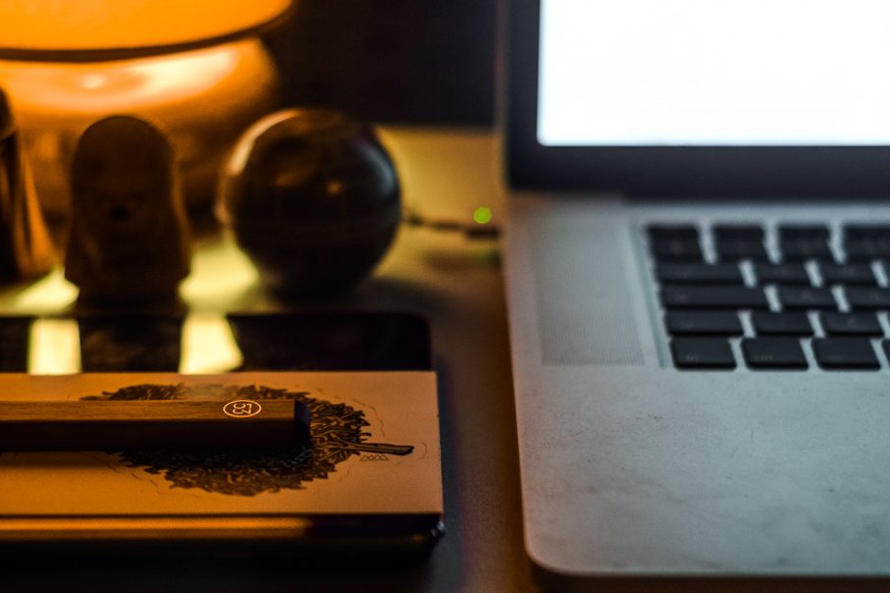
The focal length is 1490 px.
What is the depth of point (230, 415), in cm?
36.3
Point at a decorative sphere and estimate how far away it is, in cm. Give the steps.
Pixel: (312, 201)
Edges: (283, 112), (340, 290)
Size in pixels = sqrt((340 - 283)**2 + (290 - 112)**2) = 187 px
Actual size ~ 5.4 cm
Distance from the camera = focal length * actual size / size in pixels = 1490 * 5.4 / 187 = 43.0 cm
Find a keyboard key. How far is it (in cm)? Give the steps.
Pixel: (713, 296)
Edges: (663, 295), (768, 300)
Size in pixels = sqrt((768 - 663)**2 + (300 - 295)**2) = 105 px
Actual size ~ 3.0 cm
Distance from the camera = focal length * actual size / size in pixels = 1490 * 3.0 / 105 = 42.6 cm
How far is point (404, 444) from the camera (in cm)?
37.1
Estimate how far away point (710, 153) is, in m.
0.475
